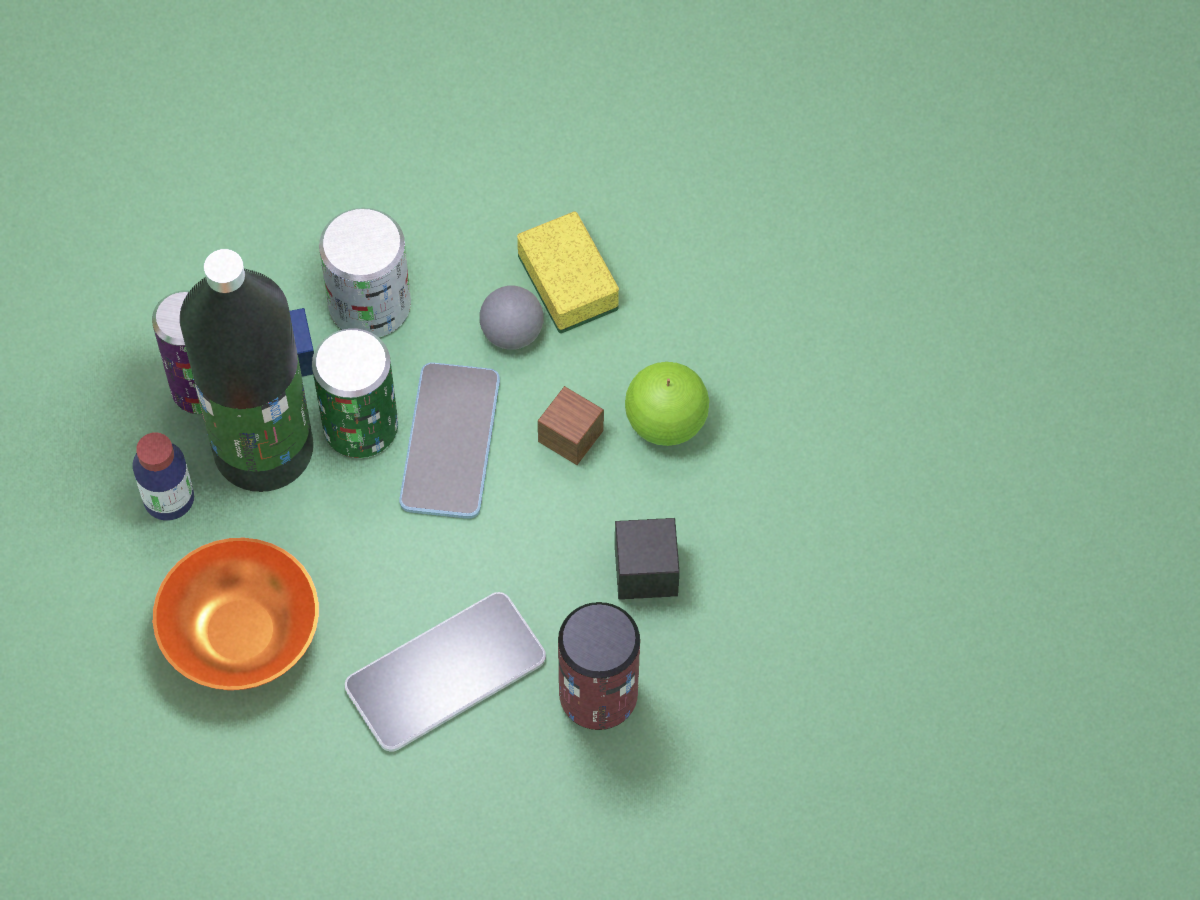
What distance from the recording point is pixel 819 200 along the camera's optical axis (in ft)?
8.648

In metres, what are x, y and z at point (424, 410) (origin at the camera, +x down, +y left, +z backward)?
(-0.035, 0.154, -2.527)

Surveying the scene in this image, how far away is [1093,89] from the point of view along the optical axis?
2.692m

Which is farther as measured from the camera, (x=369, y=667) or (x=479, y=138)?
(x=479, y=138)

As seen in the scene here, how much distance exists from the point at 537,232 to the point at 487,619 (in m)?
0.367

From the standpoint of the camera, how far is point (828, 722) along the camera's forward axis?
2405 mm

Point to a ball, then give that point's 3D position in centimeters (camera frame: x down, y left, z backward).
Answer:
[511,317], at (-11.6, 7.7, -251.8)

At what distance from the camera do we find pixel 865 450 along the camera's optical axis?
2520mm

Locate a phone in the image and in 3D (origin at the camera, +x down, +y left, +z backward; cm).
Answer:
[444, 671], at (18.6, 13.0, -241.5)

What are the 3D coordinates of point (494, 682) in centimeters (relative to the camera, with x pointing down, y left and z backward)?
(19.5, 8.8, -241.1)

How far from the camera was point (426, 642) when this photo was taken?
242.7cm

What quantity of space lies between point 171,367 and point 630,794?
535mm

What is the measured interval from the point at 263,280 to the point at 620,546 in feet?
1.243

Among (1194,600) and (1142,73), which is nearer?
(1194,600)

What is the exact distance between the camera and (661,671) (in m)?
2.425

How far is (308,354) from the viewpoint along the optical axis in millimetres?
2517

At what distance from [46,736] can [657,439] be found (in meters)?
0.574

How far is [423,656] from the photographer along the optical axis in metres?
2.422
